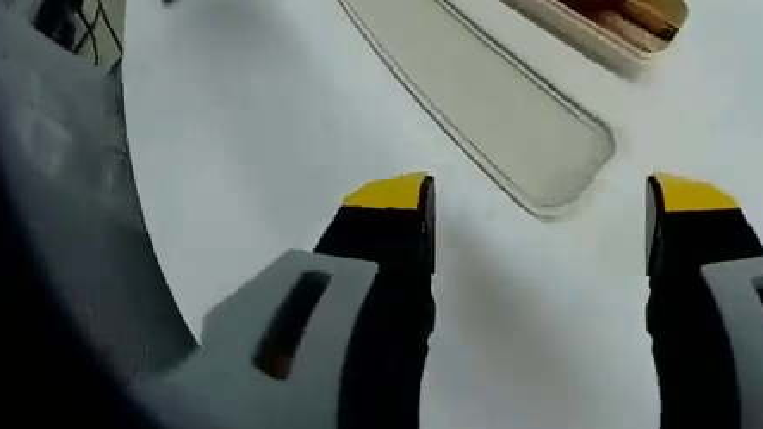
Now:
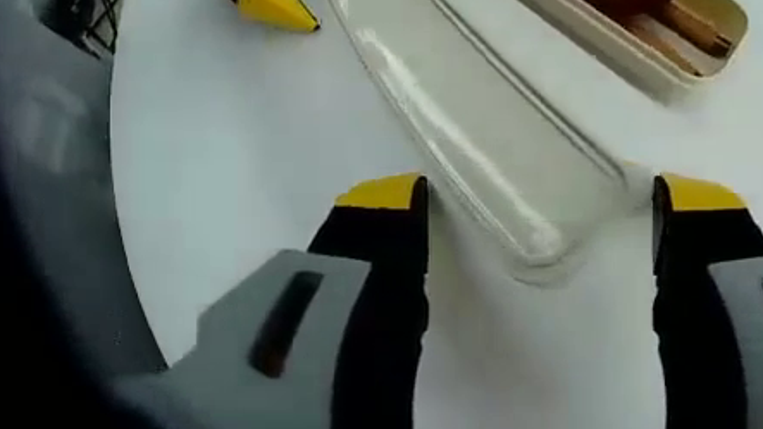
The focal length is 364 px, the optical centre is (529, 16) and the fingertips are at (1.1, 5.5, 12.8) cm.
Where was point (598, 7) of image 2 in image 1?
[570, 5]
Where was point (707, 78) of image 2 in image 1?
[655, 54]
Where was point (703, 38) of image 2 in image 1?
[654, 25]
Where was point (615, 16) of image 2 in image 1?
[584, 11]
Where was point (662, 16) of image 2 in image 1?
[621, 10]
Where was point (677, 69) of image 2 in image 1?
[633, 50]
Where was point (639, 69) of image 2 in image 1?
[602, 50]
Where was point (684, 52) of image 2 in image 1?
[638, 36]
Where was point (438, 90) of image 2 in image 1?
[452, 73]
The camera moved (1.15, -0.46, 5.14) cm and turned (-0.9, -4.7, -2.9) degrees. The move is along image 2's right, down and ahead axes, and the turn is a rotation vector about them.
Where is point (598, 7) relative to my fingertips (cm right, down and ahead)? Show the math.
Same point in image 1: (570, 5)
Lens distortion: small
With the camera's turn undone = (570, 5) rotated by (0.9, 4.7, 2.9) degrees = (601, 2)
Disparity in y = 2 - 7 = -5 px, too small to triangulate
Depth by eye ≈ 16.9 cm
Right of the camera = (x - centre x) · depth / focal length = (598 - 529) · 16.9 / 364 = 3.2 cm
Down from the camera = (y - centre y) · depth / focal length = (7 - 16) · 16.9 / 364 = -0.4 cm
Offset = (right, down, depth) - fingertips = (3.2, -0.4, 16.9) - (1.1, 5.5, 12.8) = (2.1, -5.9, 4.1) cm
Would the fingertips close on that exact spot? no
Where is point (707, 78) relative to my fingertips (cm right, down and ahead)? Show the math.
Same point in image 1: (655, 54)
Lens distortion: too large to triangulate
Depth by eye ≈ 14.4 cm
Right of the camera ≈ 7.7 cm
Down from the camera ≈ 2.7 cm
Offset = (right, down, depth) - fingertips = (7.7, 2.7, 14.4) - (1.1, 5.5, 12.8) = (6.6, -2.8, 1.6) cm
Would the fingertips close on that exact spot? no
